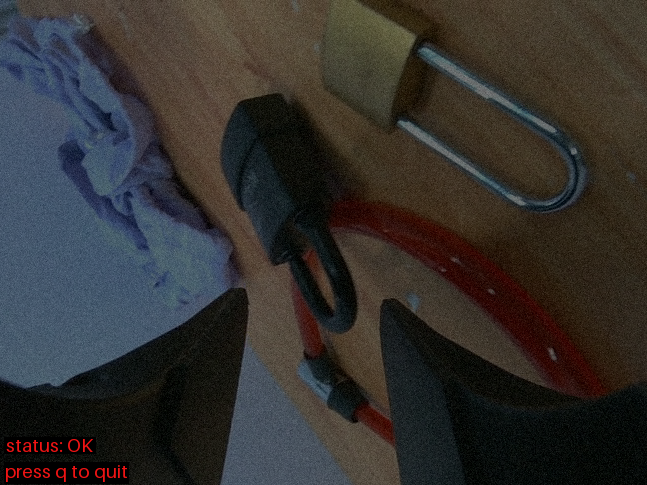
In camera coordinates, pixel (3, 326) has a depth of 22.2 inches.
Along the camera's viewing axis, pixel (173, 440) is 2.7 inches out.
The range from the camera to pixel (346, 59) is 4.4 inches.
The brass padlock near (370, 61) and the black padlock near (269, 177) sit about 2.4 inches from each other.
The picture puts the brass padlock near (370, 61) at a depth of 4.2 inches.
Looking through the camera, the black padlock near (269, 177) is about 6.1 inches away.
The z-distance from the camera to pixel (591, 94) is 3.3 inches.
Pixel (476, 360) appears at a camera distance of 3.5 inches.
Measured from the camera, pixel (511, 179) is 4.3 inches away.
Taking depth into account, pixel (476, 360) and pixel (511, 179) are 1.9 inches apart.
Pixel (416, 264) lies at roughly 6.5 inches from the camera.
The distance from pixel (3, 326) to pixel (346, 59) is 25.3 inches.
